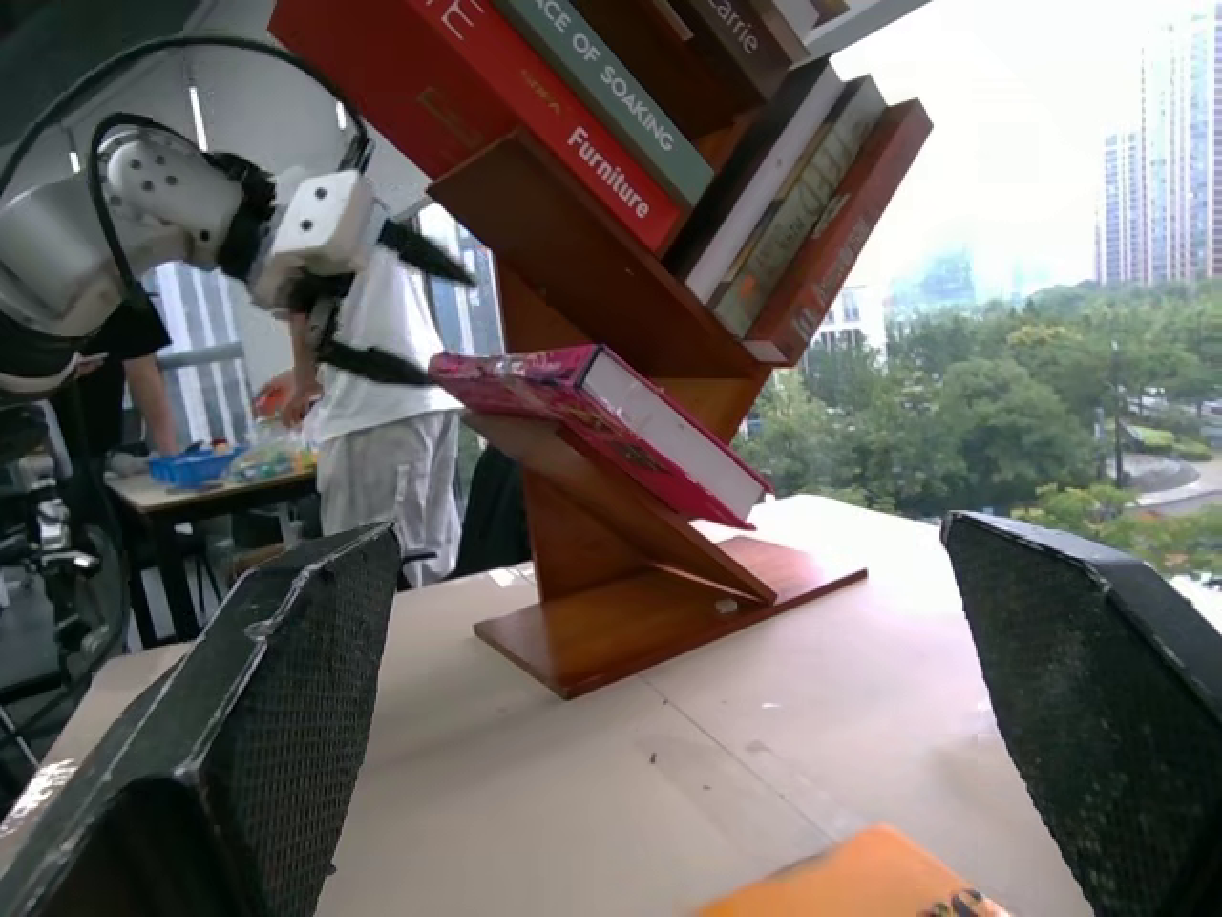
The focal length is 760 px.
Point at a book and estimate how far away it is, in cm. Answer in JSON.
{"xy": [613, 411], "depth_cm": 39.3}
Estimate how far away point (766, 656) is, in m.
0.476
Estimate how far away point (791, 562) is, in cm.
61.1
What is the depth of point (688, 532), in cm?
52.2
